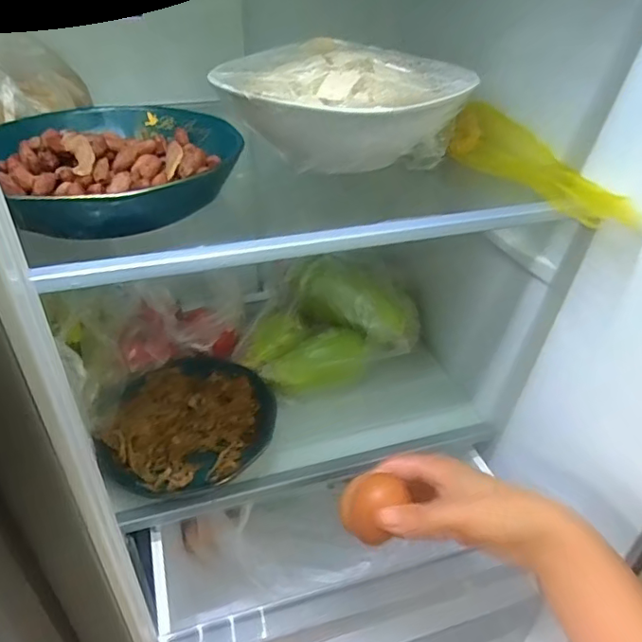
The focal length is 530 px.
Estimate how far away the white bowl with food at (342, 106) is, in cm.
40.5
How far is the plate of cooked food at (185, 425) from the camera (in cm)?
51.7
